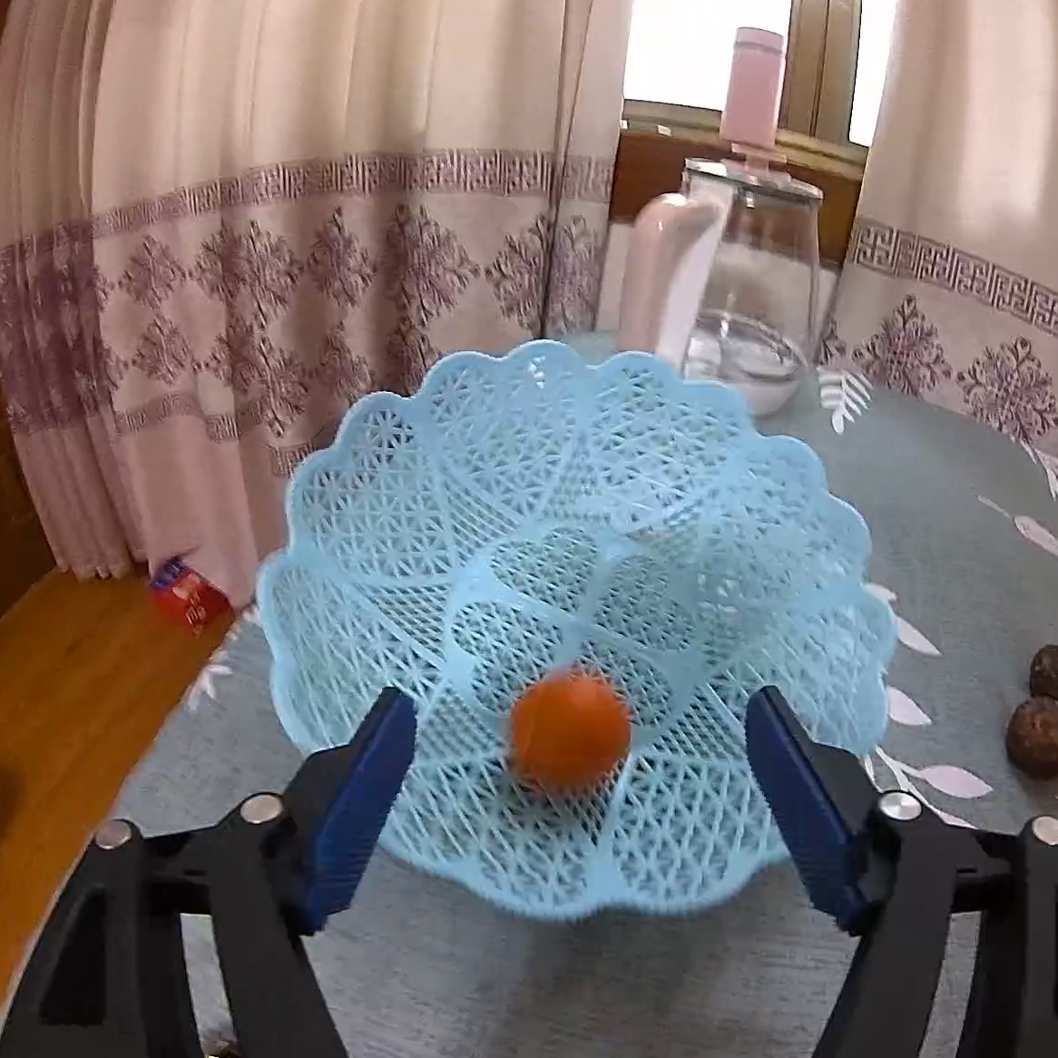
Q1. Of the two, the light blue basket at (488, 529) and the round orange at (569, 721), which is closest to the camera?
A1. The round orange

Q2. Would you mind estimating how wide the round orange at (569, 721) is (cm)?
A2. 3.5 centimeters

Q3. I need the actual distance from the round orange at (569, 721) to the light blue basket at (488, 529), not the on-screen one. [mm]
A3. 125 millimeters

